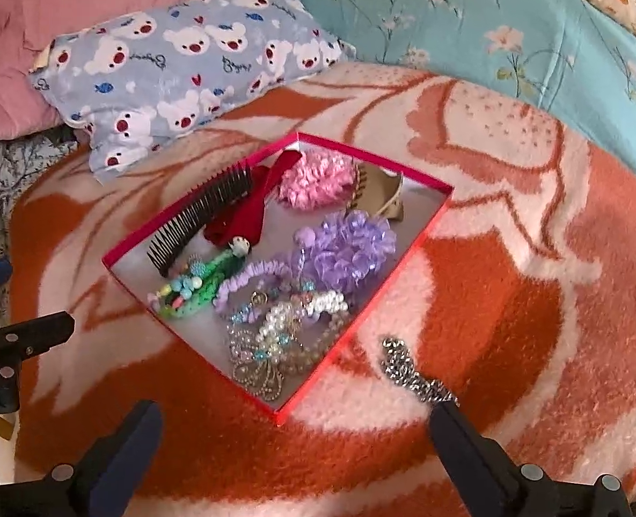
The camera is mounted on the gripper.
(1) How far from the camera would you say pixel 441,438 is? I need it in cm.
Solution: 9.1 cm
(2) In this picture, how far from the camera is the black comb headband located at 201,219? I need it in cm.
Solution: 30.9 cm
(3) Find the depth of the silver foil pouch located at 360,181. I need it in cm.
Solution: no silver foil pouch visible
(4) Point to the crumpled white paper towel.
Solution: can't see any crumpled white paper towel
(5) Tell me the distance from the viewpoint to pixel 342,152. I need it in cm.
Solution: 39.0 cm
